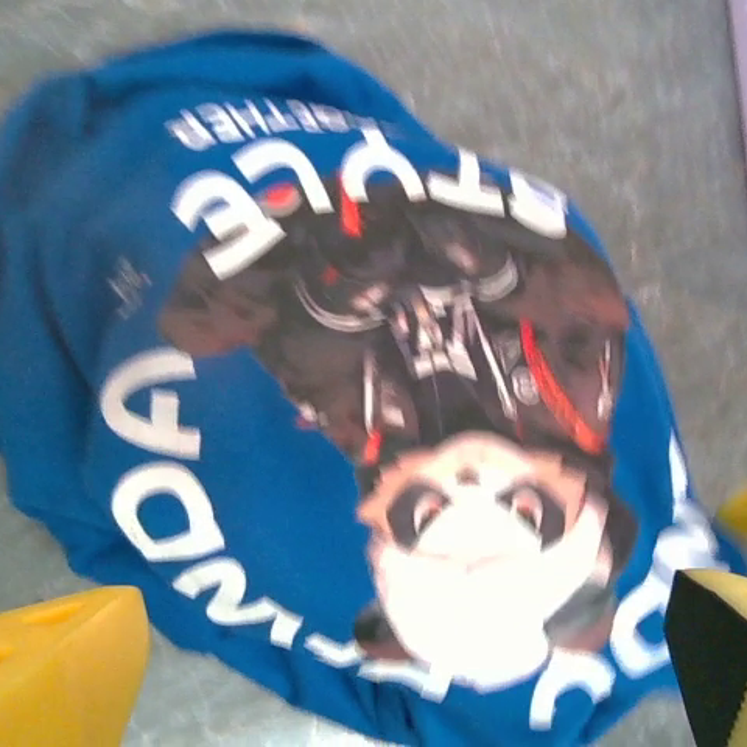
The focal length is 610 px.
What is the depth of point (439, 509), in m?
0.187
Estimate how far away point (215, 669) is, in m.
0.226
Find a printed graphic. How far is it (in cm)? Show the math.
Position in the image: (444, 338)
Edge pixels: (330, 211), (603, 646)
Apparent size = √((603 − 330)² + (646 − 211)²) = 514 px
Actual size ≈ 17.0 cm
Distance = focal length × actual size / apparent size = 610 × 17.0 / 514 = 20.2 cm
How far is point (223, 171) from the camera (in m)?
0.204
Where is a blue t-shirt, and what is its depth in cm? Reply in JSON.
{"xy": [308, 369], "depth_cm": 18.9}
